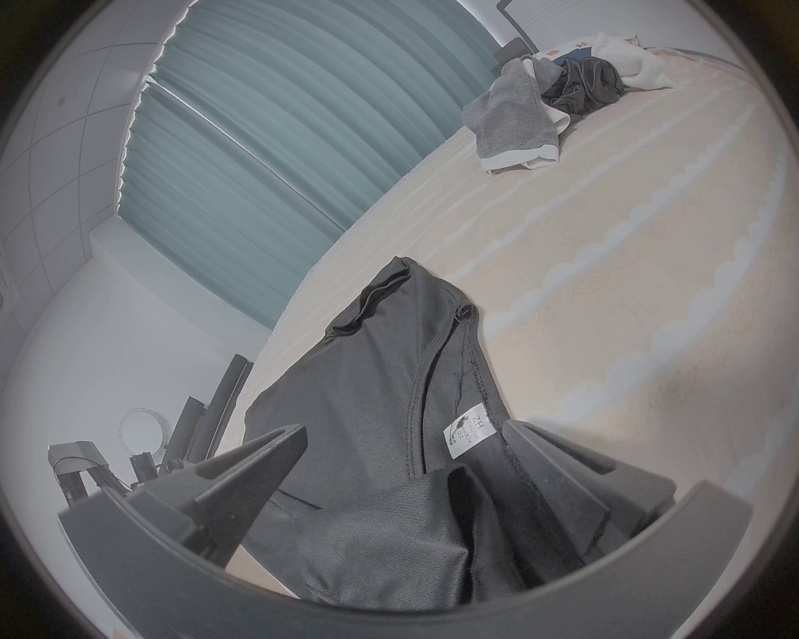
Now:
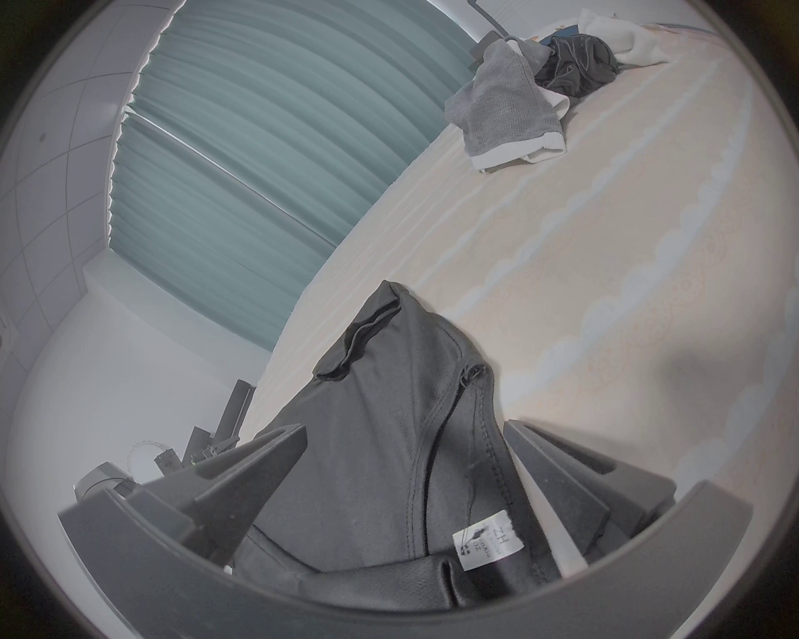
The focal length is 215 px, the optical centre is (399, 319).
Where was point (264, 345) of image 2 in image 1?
[264, 322]
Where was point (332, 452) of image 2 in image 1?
[341, 391]
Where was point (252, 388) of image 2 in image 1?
[250, 363]
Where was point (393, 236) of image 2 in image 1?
[405, 221]
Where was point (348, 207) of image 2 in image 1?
[360, 193]
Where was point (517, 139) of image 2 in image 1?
[519, 148]
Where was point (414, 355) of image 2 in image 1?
[420, 304]
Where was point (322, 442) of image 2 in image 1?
[332, 385]
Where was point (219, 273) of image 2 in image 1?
[227, 248]
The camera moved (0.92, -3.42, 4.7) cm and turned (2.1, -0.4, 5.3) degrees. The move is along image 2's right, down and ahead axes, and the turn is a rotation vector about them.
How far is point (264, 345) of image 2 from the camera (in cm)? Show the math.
Same point in image 1: (264, 322)
Lens distortion: too large to triangulate
Depth ≈ 225.0 cm
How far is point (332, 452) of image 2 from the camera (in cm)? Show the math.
Same point in image 1: (341, 391)
Lens distortion: too large to triangulate
Depth ≈ 18.5 cm
